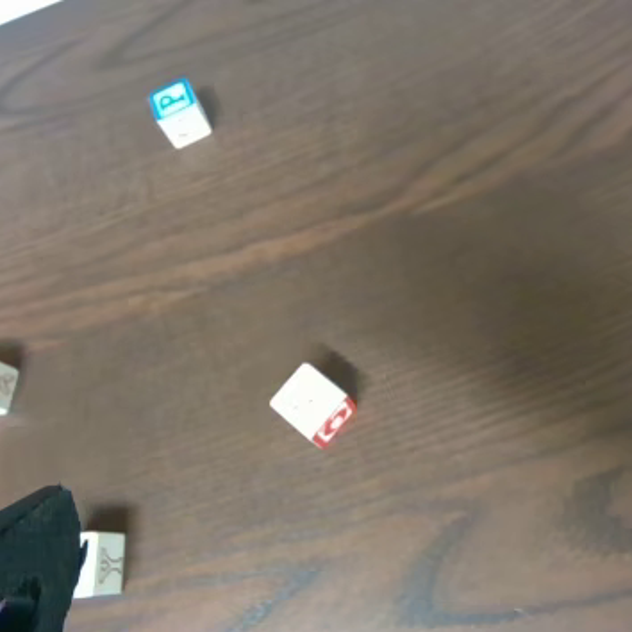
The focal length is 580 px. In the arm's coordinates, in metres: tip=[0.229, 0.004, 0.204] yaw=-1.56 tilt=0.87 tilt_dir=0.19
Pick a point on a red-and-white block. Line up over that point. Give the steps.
Red-and-white block: at (311, 402)
Where the gripper would land: (440, 565)
Error right in the image: about -0.060 m
Error up in the image: about 0.078 m
Image right, in the arm's axes = (cos(yaw), sin(yaw)) = (cos(-1.56), sin(-1.56)) = (0.011, -1.000)
Image up, in the arm's axes = (-sin(yaw), cos(yaw)) = (1.000, 0.011)
Move = error right * image right + error up * image up = -0.060 * (0.011, -1.000) + 0.078 * (1.000, 0.011) = (0.077, 0.061) m
Target = tip + move = (0.229, 0.004) + (0.077, 0.061) = (0.306, 0.065) m
Distance to move = sqrt(0.077^2 + 0.061^2) = 0.098 m
Already lined up (within 0.02 m)? 0.098 >= 0.02, so no
